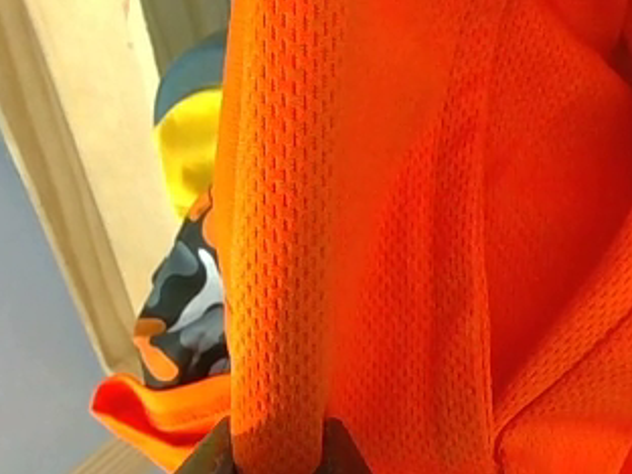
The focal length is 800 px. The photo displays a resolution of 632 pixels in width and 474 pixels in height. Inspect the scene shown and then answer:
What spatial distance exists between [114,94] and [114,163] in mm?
77

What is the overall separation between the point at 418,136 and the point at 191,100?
0.609 ft

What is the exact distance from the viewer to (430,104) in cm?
16.0

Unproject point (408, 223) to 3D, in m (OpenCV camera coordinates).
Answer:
(0.018, -0.002, 0.157)

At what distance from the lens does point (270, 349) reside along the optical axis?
11.7 cm

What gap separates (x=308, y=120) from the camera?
11.6 centimetres

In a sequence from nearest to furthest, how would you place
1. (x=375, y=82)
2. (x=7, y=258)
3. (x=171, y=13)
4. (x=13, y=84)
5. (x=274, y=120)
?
(x=274, y=120), (x=375, y=82), (x=171, y=13), (x=13, y=84), (x=7, y=258)

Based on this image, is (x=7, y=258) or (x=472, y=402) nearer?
(x=472, y=402)

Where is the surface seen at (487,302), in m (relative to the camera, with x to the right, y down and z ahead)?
(0.039, 0.015, 0.180)

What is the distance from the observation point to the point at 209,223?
305 millimetres

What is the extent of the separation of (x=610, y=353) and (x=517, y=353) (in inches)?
0.81

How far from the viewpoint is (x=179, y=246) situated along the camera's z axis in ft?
1.042

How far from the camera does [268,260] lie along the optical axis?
4.58 inches

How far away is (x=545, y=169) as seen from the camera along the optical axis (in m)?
0.189

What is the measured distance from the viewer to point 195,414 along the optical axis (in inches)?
11.99

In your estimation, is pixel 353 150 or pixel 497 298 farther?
pixel 497 298

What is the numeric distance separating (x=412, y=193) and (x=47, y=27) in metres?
0.484

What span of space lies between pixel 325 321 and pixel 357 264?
0.031 meters

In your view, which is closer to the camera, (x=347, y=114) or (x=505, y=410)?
(x=347, y=114)

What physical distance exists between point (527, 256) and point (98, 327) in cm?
63.1

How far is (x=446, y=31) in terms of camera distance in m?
0.161

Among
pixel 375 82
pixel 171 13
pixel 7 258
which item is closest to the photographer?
pixel 375 82

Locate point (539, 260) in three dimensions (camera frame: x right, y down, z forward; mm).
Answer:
(52, 6, 187)
